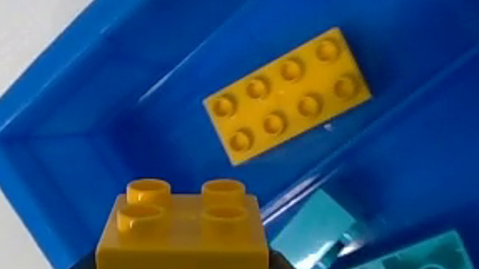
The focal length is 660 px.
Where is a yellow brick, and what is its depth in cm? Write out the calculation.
Position in the image: (181, 258)
Opposite edges: (97, 259), (267, 259)
Size in pixels = 267 - 97 = 170 px
Real size ≈ 3.3 cm
Distance from the camera = focal length × real size / size in pixels = 660 × 3.3 / 170 = 12.8 cm
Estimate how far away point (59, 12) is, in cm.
32.9
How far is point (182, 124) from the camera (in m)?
0.308
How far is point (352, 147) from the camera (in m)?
0.259
